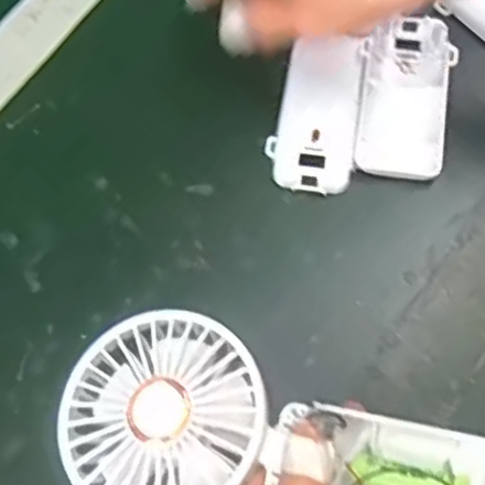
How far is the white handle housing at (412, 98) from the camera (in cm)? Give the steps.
Edge pixels: (417, 16), (394, 179)
True size ≈ 8.9 cm
Size in pixels = sqrt((417 - 394)^2 + (179 - 16)^2) = 165 px
Focal length ≈ 740 px
Distance = focal length * true size / size in pixels = 740 * 8.9 / 165 = 39.9 cm
